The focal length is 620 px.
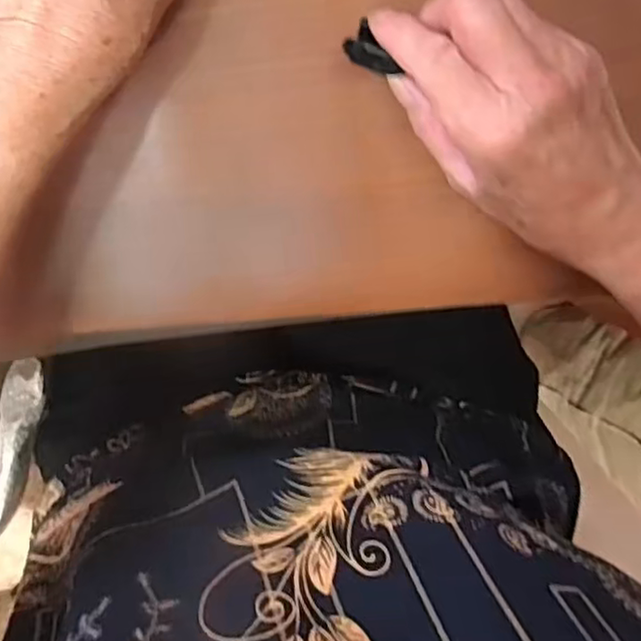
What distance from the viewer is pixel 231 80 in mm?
282

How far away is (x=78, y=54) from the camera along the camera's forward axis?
0.212 m

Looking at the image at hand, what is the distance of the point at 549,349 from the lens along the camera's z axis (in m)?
0.995

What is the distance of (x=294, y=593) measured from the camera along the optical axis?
293 millimetres

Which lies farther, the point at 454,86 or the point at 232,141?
the point at 232,141

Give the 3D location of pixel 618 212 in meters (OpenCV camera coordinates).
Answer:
(0.121, -0.048, 0.272)

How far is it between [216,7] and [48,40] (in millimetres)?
93

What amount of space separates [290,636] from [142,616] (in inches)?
2.44

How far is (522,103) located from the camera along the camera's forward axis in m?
0.243

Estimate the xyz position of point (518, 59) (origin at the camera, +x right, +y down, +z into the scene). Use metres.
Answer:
(0.077, -0.105, 0.245)

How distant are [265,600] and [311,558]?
0.030 meters

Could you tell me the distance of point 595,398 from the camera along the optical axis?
2.995ft

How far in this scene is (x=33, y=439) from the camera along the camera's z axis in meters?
0.448

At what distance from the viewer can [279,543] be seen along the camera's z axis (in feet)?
1.035

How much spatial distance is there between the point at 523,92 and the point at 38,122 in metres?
0.187

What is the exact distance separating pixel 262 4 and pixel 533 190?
14.7 cm

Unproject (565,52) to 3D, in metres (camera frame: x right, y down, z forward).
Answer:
(0.098, -0.111, 0.253)

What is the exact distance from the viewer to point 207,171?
0.971 ft

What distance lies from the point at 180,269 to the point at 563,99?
0.615 ft
